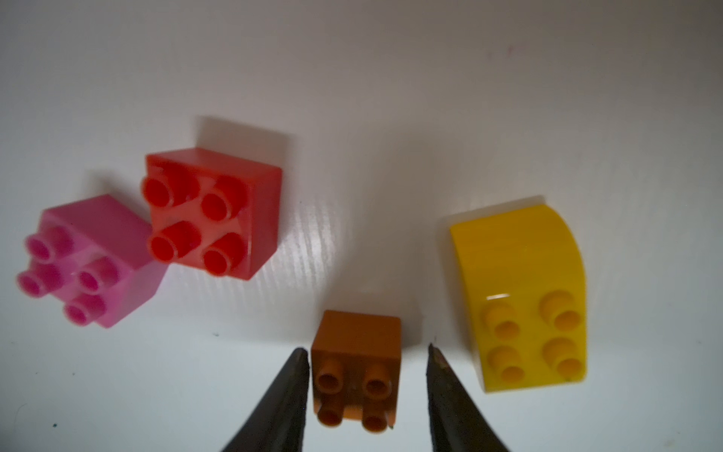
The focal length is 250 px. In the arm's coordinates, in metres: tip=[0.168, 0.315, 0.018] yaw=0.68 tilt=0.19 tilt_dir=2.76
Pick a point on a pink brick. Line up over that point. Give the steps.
Pink brick: at (94, 266)
Where the gripper would land: (366, 367)
Offset right in the image ≈ -0.085 m
Offset up in the image ≈ 0.041 m
Image right, in the arm's axes = (cos(yaw), sin(yaw)) = (cos(0.68), sin(0.68)) = (0.778, 0.629)
Image up, in the arm's axes = (-sin(yaw), cos(yaw)) = (-0.629, 0.778)
Move = offset right × image right + offset up × image up = -0.085 × (0.778, 0.629) + 0.041 × (-0.629, 0.778) = (-0.092, -0.022) m
Goal = tip + move = (0.168, 0.315) + (-0.092, -0.022) = (0.076, 0.293) m
Length of the move = √((-0.092)² + (-0.022)²) = 0.095 m
Already lined up (within 0.02 m)? 0.095 ≥ 0.02, so no
